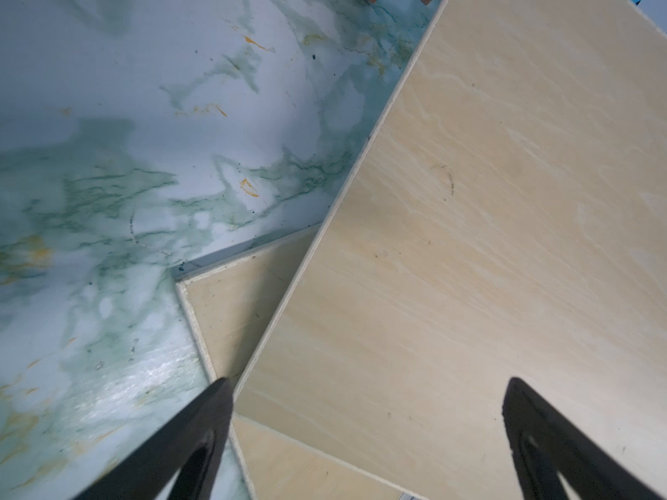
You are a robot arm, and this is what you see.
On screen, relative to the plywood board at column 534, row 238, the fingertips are lower.
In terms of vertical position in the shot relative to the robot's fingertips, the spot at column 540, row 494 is further down.
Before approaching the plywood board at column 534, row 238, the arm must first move 11.3 cm right and 0.3 cm up.
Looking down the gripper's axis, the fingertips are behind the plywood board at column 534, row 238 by 10.1 cm.
